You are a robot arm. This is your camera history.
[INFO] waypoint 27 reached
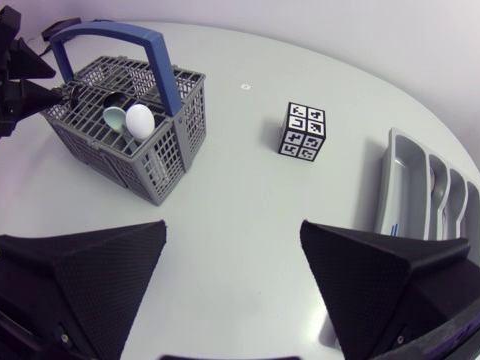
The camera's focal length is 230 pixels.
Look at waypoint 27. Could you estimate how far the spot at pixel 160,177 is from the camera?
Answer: Depth: 26.4 centimeters.
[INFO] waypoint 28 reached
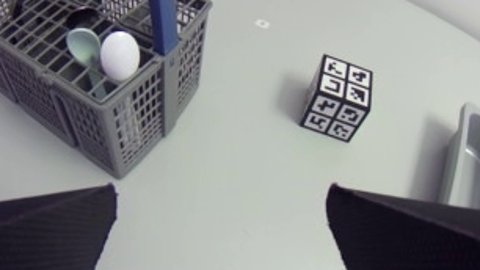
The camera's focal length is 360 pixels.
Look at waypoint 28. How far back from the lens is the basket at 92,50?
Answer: The camera is 23.7 centimeters from the basket at 92,50.
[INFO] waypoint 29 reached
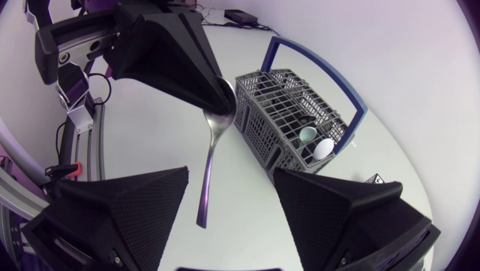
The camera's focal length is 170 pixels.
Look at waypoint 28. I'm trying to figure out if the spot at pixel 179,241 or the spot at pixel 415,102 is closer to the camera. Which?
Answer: The spot at pixel 179,241 is closer.
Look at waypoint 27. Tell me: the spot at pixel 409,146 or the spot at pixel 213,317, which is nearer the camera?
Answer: Closer: the spot at pixel 213,317
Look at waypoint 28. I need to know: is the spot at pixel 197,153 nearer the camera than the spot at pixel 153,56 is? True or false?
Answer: False
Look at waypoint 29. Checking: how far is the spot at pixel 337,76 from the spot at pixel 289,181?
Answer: About 18.3 centimeters apart.
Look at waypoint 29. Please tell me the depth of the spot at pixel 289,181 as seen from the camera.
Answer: Close to 8.3 centimeters.
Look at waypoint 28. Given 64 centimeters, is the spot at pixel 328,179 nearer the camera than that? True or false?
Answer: True
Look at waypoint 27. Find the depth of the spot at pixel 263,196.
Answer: It's roughly 31.7 centimeters from the lens.
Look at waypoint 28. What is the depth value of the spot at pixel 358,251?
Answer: That's 8.7 centimeters.
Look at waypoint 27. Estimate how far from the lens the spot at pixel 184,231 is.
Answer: Looks like 28.5 centimeters.
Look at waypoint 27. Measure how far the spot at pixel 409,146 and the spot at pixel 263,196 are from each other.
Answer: Somewhere around 28.8 centimeters.
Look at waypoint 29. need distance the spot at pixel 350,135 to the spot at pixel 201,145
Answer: The distance is about 28.2 centimeters.
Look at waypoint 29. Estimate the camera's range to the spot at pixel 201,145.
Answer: 35.6 centimeters.
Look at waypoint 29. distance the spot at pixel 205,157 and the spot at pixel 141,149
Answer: Approximately 14.6 centimeters.
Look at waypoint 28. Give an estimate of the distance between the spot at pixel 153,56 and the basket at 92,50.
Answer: The distance is about 4.6 centimeters.
